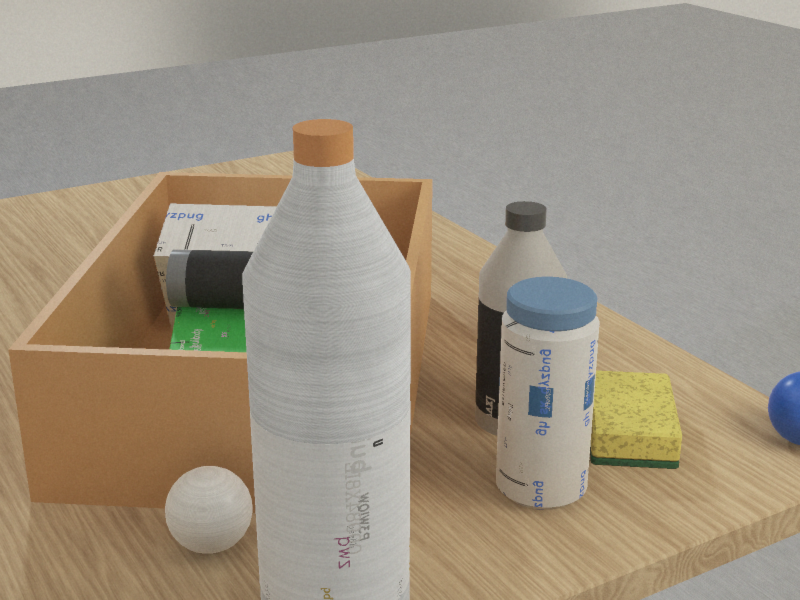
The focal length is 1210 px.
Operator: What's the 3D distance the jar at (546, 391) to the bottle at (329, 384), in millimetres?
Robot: 231 millimeters.
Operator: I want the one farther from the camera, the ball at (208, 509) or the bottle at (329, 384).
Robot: The ball.
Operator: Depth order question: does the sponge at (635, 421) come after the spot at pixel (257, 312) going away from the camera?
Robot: Yes.
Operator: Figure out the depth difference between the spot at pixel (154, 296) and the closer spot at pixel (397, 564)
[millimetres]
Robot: 435 millimeters.
